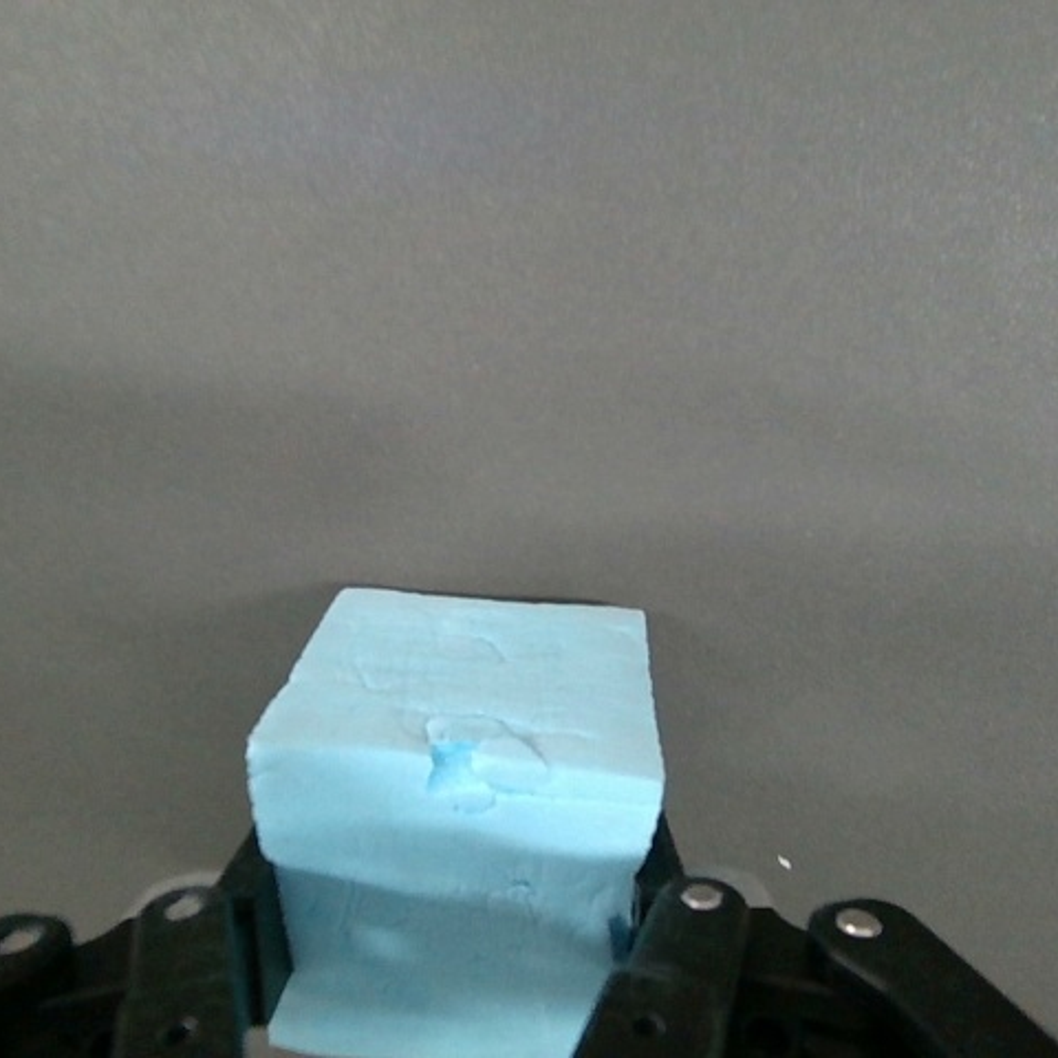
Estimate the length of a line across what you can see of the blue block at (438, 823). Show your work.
Real size ≈ 5.8 cm
Opposite edges: (256, 823), (655, 823)
Size in the image = 655 - 256 = 399 px
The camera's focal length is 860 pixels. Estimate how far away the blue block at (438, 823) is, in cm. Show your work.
Depth = focal length × real size / size in the image = 860 × 5.8 / 399 = 12.5 cm
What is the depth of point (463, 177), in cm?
15.9
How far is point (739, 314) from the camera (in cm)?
16.2
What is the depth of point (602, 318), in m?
0.16
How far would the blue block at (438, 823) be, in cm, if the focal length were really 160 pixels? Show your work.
Depth = focal length × real size / size in the image = 160 × 5.8 / 399 = 2.3 cm
